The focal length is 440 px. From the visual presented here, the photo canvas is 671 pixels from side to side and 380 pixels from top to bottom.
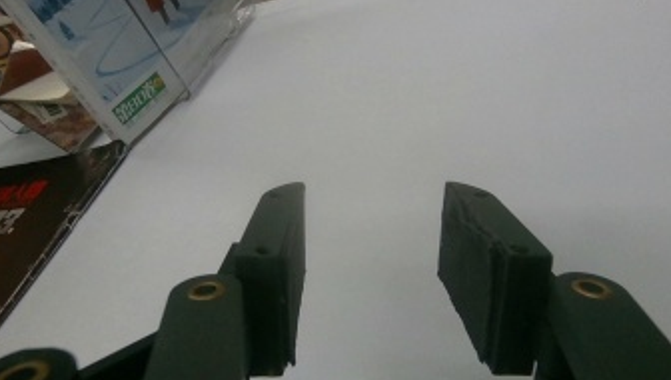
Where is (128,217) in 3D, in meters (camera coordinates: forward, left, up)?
(0.261, 0.124, -0.016)

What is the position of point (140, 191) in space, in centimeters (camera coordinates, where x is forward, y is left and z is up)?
(27.6, 12.4, -0.1)

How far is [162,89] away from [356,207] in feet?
0.69

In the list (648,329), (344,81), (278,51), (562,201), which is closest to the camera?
(648,329)

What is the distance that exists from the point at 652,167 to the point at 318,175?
14.2cm

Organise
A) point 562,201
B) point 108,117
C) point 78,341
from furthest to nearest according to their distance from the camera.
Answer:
point 108,117, point 78,341, point 562,201

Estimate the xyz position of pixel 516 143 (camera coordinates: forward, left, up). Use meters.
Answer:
(0.192, -0.080, 0.021)

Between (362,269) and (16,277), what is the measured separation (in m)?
0.21

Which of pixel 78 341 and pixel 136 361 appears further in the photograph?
pixel 78 341

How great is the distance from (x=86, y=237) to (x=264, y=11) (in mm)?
270

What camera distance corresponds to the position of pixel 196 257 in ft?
0.70

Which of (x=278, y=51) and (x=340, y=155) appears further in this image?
(x=278, y=51)

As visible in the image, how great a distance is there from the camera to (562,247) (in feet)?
0.50

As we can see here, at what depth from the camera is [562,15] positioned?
24.5 cm

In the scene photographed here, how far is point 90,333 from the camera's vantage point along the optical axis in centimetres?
20.6

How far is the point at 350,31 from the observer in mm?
325

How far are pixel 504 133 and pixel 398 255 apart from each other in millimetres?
78

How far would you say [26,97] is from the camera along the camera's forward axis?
30.8cm

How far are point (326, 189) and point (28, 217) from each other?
0.22 meters

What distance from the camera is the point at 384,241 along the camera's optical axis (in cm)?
18.2

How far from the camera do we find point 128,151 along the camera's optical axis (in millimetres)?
318

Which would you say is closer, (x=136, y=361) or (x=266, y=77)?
(x=136, y=361)

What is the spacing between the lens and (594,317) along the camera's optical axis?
6.2 cm
